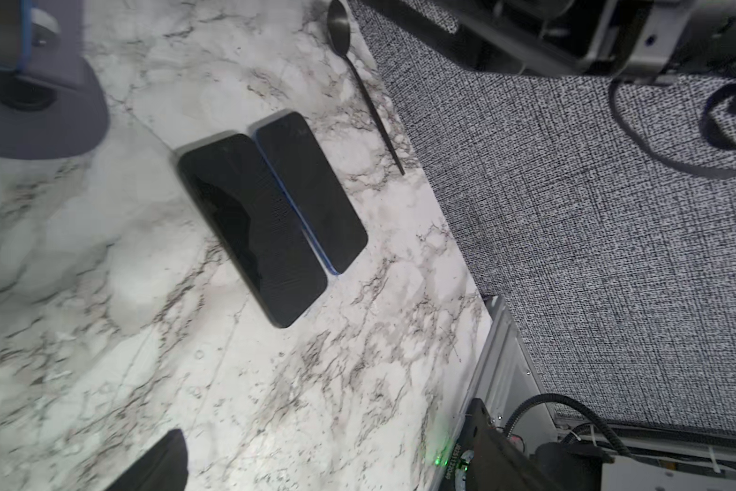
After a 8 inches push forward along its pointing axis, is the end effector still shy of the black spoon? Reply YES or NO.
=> YES
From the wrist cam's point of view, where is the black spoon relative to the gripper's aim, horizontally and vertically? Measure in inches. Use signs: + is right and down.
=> [0.5, -6.6]
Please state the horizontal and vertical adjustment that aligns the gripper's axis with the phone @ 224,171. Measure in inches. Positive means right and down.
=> [-3.1, -1.6]
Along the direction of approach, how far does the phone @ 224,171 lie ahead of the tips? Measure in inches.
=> 7.5
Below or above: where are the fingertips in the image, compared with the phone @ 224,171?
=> below
